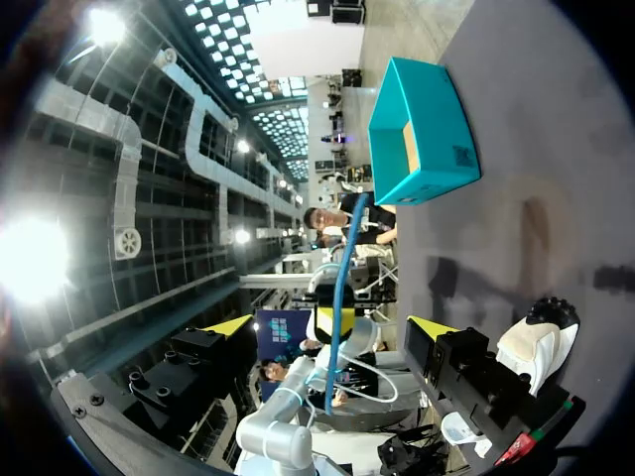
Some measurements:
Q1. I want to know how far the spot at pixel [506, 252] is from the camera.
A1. It's roughly 26.4 cm from the lens.

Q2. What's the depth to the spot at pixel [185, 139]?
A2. Looks like 383.1 cm.

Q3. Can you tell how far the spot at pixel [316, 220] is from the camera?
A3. Roughly 168.9 cm.

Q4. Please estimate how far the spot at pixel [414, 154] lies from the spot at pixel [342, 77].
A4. Around 532.0 cm.

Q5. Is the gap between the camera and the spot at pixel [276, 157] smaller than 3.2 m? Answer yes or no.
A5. no

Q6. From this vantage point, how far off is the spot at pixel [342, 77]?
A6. It's 413.2 cm away.

